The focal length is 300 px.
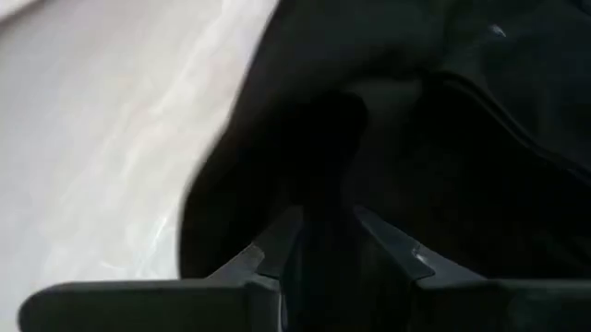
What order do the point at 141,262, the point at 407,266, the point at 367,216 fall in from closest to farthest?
the point at 407,266 → the point at 367,216 → the point at 141,262

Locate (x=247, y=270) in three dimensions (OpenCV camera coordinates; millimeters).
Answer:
(-11, 21, 62)

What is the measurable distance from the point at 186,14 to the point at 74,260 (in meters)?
0.171

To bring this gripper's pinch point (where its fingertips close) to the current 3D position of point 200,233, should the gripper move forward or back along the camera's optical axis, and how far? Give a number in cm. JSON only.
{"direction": "forward", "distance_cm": 2.8}

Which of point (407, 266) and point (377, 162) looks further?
point (377, 162)

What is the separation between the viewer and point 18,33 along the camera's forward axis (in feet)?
0.645

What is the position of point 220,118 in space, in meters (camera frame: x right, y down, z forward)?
(-0.044, -0.029, 0.168)

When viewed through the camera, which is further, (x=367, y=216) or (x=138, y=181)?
(x=138, y=181)

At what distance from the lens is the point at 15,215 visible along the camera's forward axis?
139 mm

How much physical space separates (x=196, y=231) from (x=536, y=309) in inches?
5.07

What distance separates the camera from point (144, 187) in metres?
0.147

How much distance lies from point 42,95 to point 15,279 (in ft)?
0.346

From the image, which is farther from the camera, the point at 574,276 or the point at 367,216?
the point at 574,276

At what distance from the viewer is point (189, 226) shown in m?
0.140

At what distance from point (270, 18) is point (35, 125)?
155mm

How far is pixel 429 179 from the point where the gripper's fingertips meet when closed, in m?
0.079

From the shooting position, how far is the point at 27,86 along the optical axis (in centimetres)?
17.5

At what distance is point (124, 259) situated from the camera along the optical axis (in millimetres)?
132

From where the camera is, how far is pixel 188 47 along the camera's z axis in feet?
0.638

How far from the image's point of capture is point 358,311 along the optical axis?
4.86 inches

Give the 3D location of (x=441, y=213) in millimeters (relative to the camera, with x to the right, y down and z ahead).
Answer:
(73, 23, 152)

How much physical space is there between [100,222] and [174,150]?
0.048m

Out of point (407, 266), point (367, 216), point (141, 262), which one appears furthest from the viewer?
point (141, 262)

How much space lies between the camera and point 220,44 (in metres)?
0.196

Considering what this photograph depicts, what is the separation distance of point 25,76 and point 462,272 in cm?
24.3

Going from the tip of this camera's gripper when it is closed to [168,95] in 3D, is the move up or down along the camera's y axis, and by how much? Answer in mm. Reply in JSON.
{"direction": "up", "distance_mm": 63}

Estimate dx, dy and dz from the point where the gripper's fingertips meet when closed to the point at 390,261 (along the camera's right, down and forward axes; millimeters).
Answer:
(10, 1, -44)
